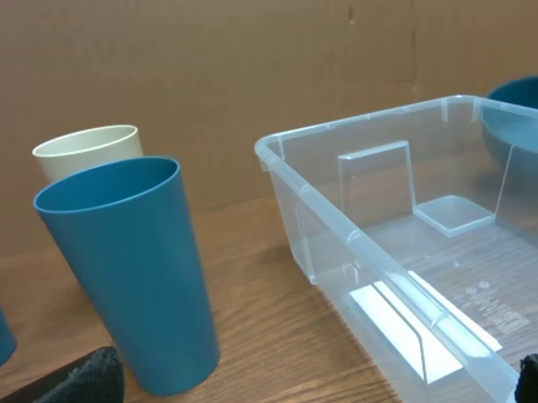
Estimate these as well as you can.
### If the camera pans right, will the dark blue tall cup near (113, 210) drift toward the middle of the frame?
no

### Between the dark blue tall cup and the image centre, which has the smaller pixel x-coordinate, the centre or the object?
the object

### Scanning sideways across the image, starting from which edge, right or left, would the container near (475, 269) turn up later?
left

